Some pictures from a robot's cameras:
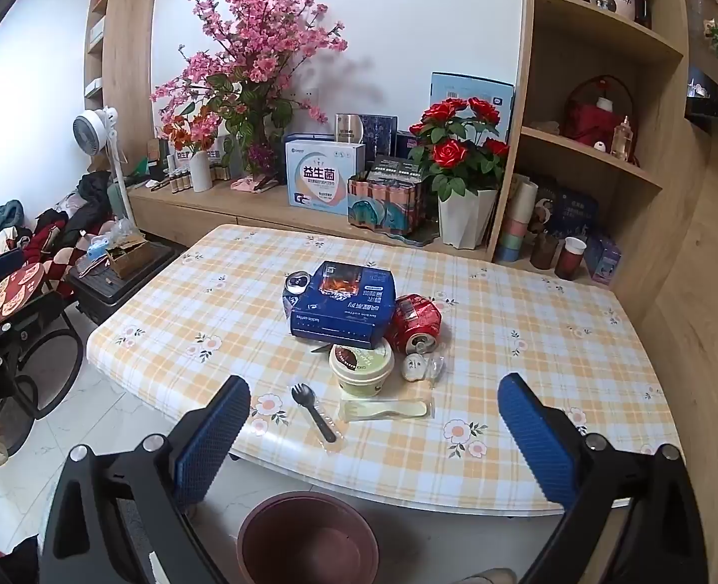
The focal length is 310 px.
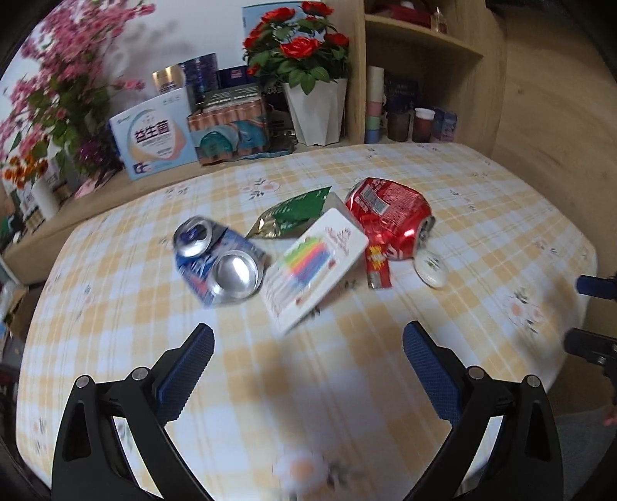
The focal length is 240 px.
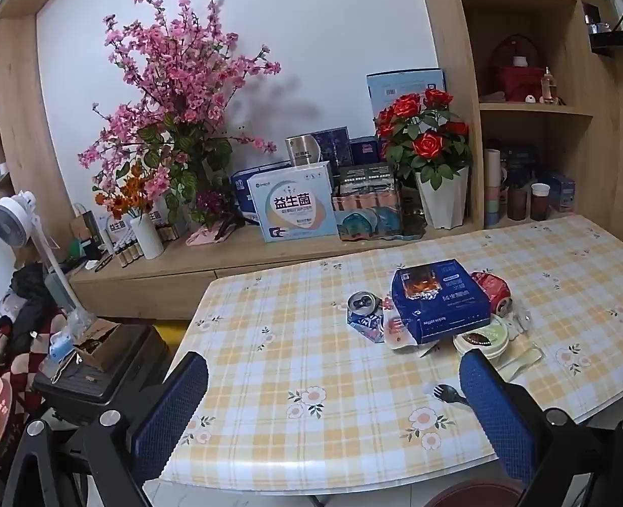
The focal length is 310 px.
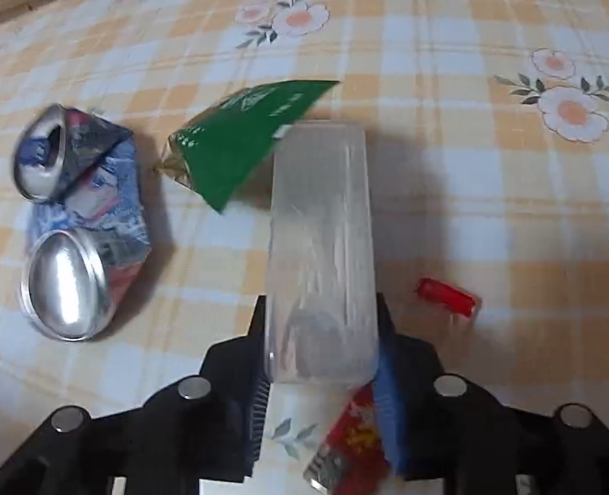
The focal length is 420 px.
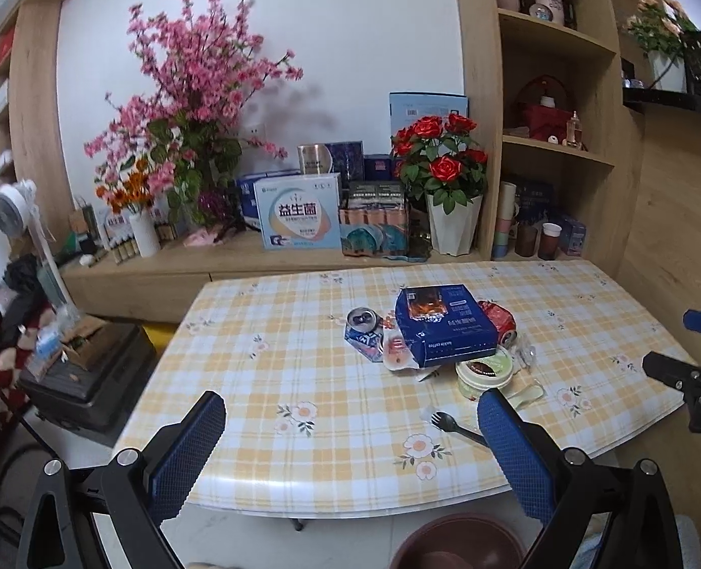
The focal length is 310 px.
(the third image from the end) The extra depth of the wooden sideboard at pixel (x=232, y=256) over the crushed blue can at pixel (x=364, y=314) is 51.7 centimetres.
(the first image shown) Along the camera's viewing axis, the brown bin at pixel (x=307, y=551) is 54.3 centimetres out.
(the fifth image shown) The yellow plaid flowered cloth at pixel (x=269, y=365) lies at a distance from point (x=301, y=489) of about 23.7 centimetres.
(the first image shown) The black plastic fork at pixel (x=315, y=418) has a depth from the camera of 39.7 centimetres.
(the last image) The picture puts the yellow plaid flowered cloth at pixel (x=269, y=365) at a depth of 51.4 centimetres.
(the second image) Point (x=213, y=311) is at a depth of 21.7 centimetres.
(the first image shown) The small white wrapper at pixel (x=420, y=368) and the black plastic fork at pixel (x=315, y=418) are 17.6 centimetres apart.
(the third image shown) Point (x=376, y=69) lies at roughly 99.1 centimetres from the camera.
